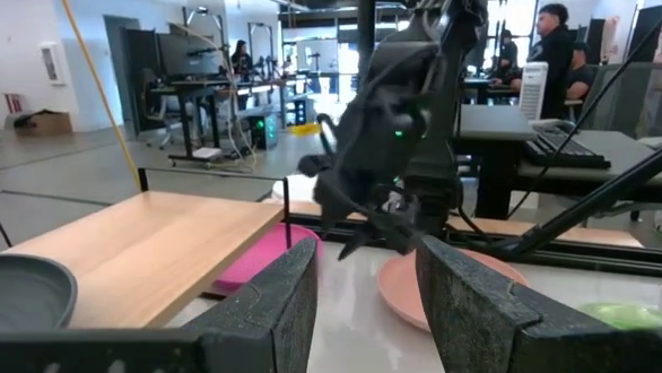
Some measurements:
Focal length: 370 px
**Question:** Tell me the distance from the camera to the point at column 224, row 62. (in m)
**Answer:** 4.14

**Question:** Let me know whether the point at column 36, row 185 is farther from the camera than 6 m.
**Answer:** No.

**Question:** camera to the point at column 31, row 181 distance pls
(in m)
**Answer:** 3.36

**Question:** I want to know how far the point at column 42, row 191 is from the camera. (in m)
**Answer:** 3.09

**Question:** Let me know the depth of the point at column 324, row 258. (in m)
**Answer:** 0.59

